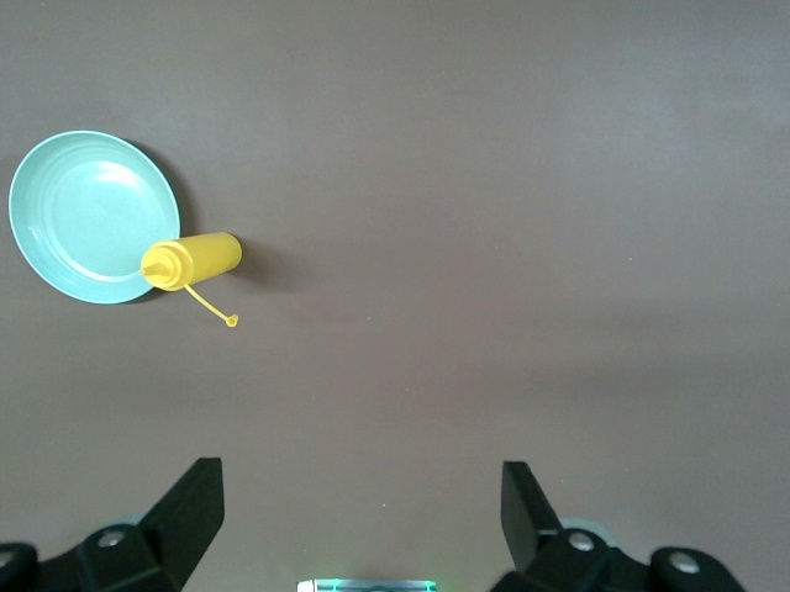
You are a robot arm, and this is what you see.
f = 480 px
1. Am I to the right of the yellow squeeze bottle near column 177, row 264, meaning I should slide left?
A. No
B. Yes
B
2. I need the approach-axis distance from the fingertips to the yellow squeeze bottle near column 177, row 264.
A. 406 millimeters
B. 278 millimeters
B
